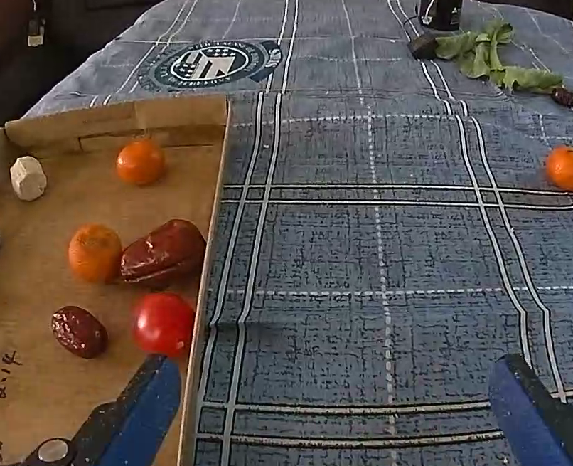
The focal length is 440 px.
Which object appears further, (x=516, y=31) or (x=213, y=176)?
(x=516, y=31)

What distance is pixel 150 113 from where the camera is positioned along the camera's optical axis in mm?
307

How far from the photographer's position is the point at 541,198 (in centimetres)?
27.1

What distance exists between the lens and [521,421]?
0.274ft

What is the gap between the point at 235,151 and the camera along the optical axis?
0.321 metres

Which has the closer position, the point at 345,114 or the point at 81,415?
the point at 81,415

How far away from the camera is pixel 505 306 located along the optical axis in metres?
0.208

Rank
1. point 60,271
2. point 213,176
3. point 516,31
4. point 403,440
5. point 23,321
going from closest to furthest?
point 403,440
point 23,321
point 60,271
point 213,176
point 516,31

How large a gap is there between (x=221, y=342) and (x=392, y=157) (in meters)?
0.183

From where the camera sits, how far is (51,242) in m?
0.252

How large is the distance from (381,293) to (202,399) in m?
0.105

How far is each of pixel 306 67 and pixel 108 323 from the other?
1.046 ft

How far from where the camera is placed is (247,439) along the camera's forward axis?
170 millimetres

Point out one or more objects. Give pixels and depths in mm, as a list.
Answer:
- cardboard tray (26, 400): 176 mm
- tomato (163, 323): 183 mm

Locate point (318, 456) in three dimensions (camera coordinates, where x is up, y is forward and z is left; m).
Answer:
(-0.092, 0.163, -0.011)

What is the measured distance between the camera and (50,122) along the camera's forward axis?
308 millimetres

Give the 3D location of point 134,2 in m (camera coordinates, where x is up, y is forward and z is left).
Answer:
(0.792, 1.308, 0.549)

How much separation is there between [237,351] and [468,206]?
0.569 feet
